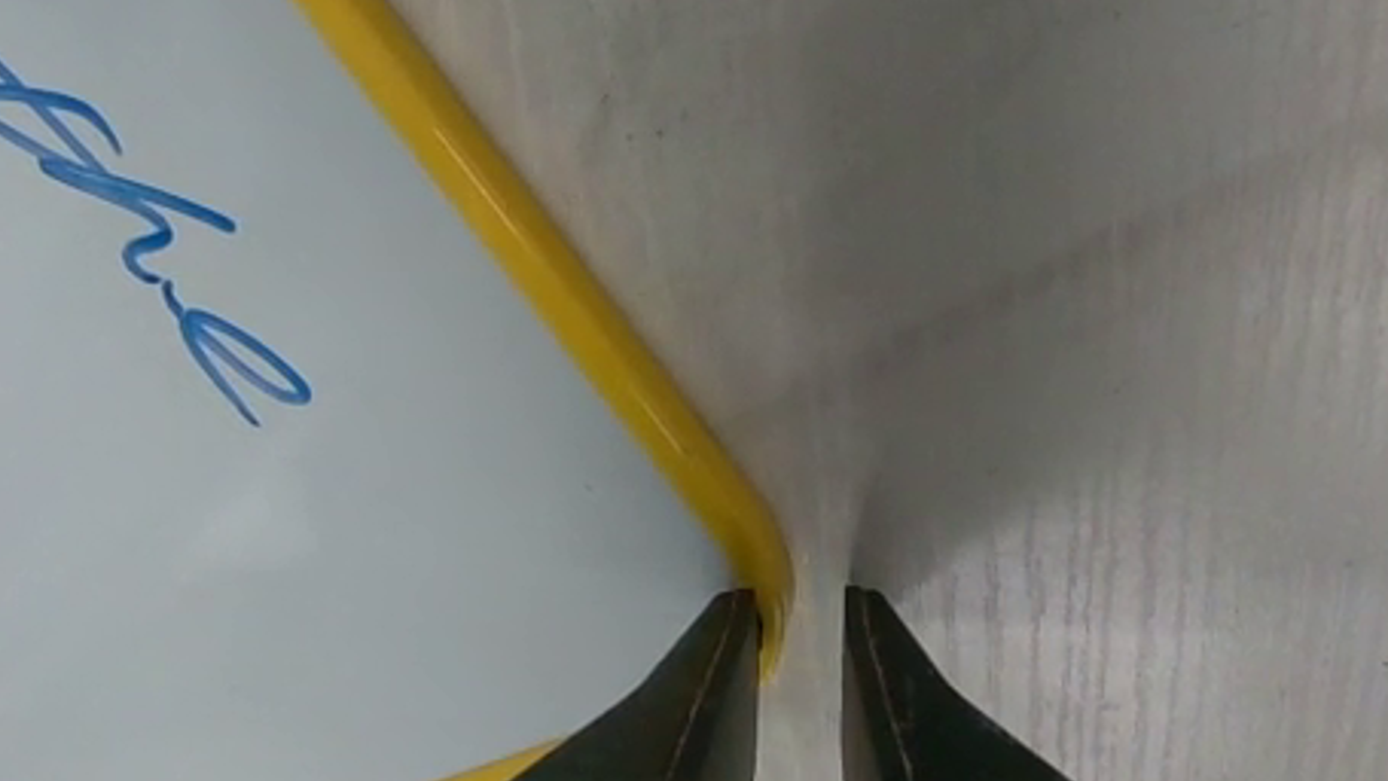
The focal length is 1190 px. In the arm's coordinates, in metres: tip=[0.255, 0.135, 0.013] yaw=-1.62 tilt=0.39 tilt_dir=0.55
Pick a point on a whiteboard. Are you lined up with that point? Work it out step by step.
Whiteboard: pixel (233, 511)
Going straight down, the gripper lands at: (799, 603)
Offset right in the picture ≈ -0.082 m
Offset up in the picture ≈ 0.003 m
Picture right, in the arm's axes = (cos(yaw), sin(yaw)) = (cos(-1.62), sin(-1.62)) = (-0.049, -0.999)
Picture up, in the arm's axes = (-sin(yaw), cos(yaw)) = (0.999, -0.049)
Move = offset right · picture right + offset up · picture up = -0.082 · (-0.049, -0.999) + 0.003 · (0.999, -0.049) = (0.007, 0.082) m
Goal = tip + move = (0.255, 0.135) + (0.007, 0.082) = (0.262, 0.217) m
Distance to move = √(0.007² + 0.082²) = 0.082 m
Lined up (within 0.02 m)? 0.082 ≥ 0.02, so no
